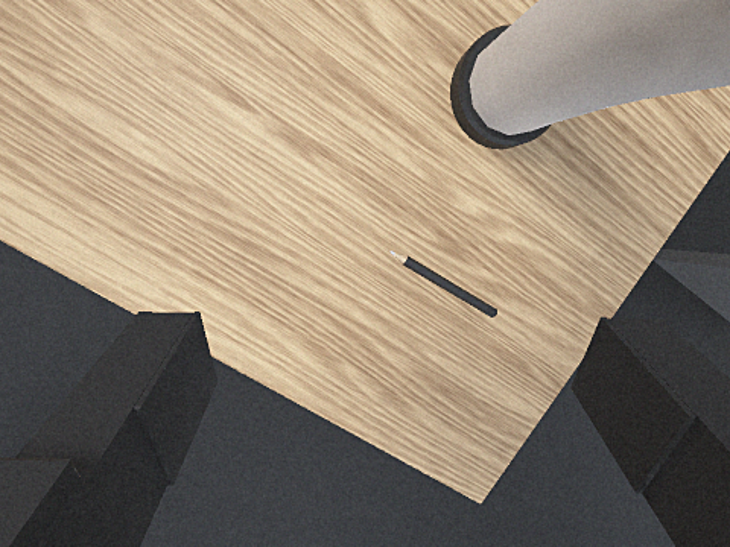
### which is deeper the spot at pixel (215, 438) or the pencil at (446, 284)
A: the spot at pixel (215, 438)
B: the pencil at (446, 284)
A

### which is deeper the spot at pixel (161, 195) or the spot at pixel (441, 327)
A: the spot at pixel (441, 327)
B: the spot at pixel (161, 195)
A

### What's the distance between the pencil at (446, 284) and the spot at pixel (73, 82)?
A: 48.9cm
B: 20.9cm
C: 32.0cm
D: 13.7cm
C

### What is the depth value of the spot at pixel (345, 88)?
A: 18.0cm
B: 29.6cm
B

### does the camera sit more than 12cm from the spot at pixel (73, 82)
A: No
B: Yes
B

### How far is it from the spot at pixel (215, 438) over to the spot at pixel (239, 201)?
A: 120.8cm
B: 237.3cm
A

